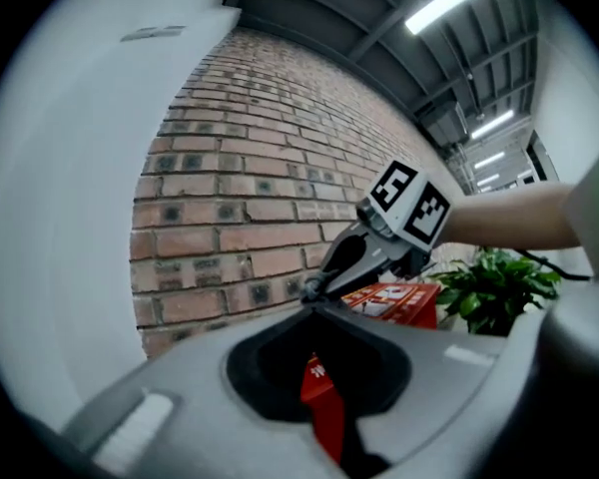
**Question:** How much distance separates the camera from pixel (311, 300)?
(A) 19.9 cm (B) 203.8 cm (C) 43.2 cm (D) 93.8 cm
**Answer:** A

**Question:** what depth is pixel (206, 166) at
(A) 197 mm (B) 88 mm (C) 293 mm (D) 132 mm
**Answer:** C

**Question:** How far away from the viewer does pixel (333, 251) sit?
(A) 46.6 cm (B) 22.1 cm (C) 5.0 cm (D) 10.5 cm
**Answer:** B

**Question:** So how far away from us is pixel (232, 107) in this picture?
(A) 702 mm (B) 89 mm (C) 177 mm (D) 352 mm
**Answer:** D

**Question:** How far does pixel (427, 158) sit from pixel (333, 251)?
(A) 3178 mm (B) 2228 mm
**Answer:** B

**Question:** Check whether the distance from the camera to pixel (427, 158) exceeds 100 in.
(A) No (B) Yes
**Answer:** A

